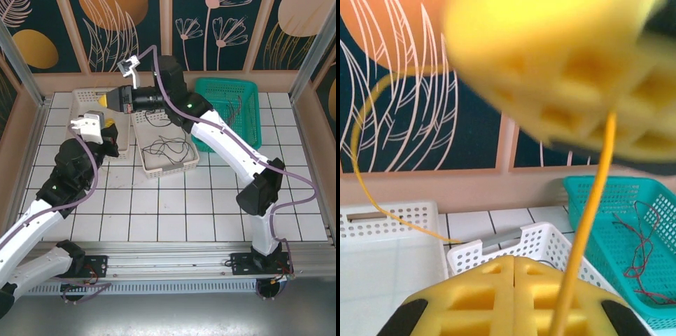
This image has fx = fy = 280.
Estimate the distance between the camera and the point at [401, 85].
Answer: about 19 inches
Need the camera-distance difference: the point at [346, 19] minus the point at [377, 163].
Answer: about -5 inches
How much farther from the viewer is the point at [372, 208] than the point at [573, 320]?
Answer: about 18 inches
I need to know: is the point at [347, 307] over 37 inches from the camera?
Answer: no
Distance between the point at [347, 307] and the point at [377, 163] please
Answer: about 10 inches
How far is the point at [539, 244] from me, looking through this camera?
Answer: about 21 inches
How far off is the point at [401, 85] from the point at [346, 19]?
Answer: about 5 inches
